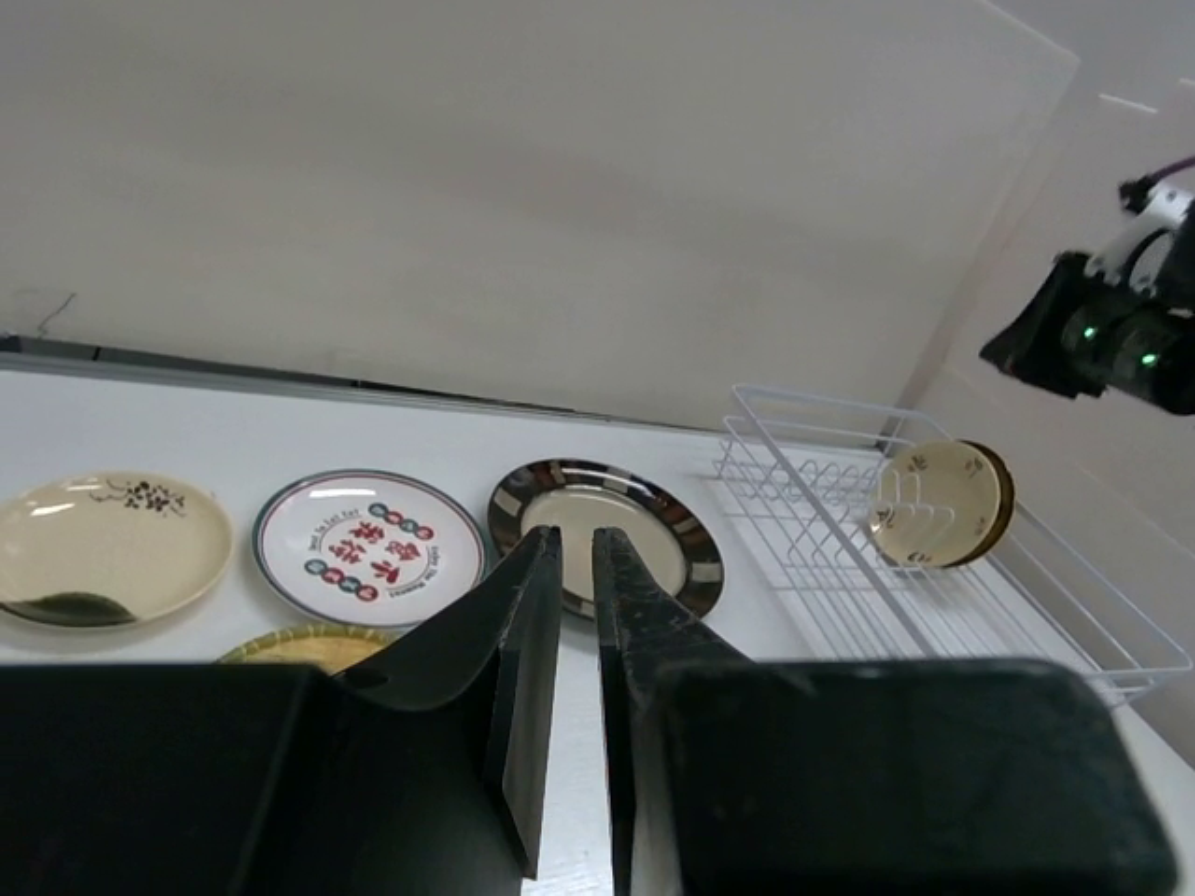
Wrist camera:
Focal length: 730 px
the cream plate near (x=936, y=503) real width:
14.3 centimetres
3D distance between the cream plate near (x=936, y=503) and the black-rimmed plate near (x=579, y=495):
40.6 centimetres
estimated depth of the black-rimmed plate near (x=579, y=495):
72.3 centimetres
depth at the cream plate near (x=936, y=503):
81.3 centimetres
